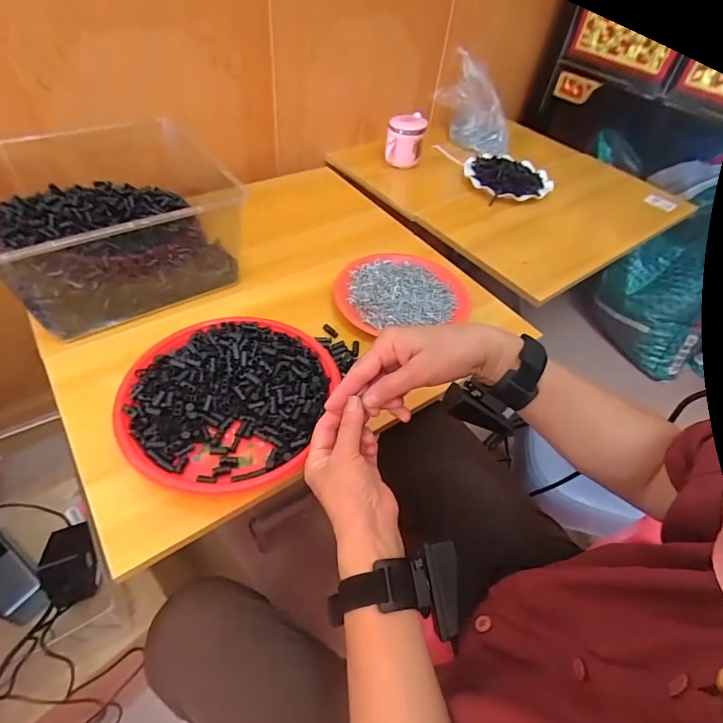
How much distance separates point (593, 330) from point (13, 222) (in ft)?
4.590

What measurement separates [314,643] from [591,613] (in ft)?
0.857

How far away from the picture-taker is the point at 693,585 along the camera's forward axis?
0.797 ft

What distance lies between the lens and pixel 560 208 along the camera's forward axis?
3.057ft

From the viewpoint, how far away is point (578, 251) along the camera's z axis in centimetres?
79.6

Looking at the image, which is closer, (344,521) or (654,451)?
(344,521)

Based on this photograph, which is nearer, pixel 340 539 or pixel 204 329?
pixel 340 539

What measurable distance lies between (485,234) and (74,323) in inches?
25.89

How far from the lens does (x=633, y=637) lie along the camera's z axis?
0.260m

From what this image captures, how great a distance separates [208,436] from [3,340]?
56.4 cm

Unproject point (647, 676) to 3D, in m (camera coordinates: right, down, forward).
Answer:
(0.161, 0.177, 0.243)

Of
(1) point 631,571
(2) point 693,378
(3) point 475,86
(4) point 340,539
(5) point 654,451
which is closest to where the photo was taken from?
(1) point 631,571

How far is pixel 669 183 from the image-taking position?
116.9 cm

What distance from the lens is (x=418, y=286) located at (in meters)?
0.661

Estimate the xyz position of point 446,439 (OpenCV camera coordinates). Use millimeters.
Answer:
(107, 98, 544)

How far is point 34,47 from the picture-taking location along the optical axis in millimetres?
629

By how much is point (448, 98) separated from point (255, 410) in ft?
3.003

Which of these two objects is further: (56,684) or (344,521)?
(56,684)

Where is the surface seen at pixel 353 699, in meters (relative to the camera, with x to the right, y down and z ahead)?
(-0.006, 0.228, 0.292)

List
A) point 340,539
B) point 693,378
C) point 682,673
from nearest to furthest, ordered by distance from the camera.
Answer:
1. point 682,673
2. point 340,539
3. point 693,378

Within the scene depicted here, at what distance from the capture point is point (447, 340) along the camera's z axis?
0.367 m

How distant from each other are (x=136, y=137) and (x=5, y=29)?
196 mm

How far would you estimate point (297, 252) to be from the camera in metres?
0.717
